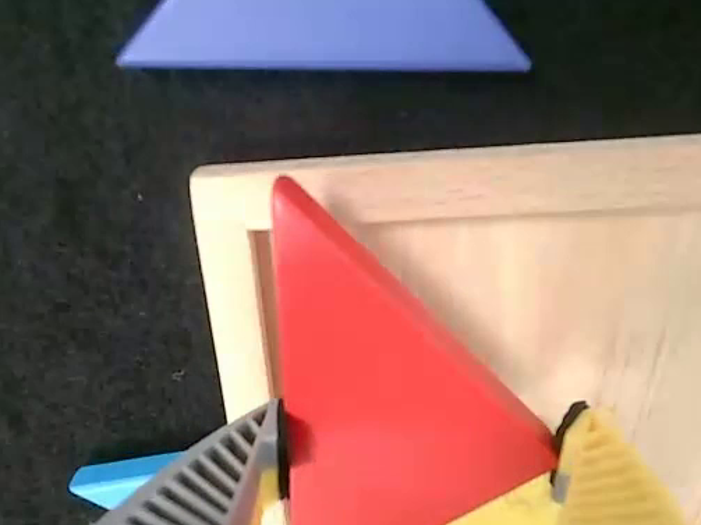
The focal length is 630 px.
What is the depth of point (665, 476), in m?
0.138
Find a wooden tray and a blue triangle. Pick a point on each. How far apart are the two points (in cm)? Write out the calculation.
Wooden tray: pixel (605, 269), depth ≈ 11.7 cm
Blue triangle: pixel (199, 32), depth ≈ 9.9 cm
Difference in the image plane ≈ 7.9 cm
Depth difference = 11.7 - 9.9 = 1.8 cm
Distance = sqrt(difference in the image plane^2 + depth difference^2) = sqrt(7.9^2 + 1.8^2) = 8.1 cm
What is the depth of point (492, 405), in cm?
10.7
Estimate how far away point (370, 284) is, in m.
0.100
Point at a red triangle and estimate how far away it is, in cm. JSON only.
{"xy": [407, 435], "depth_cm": 11.3}
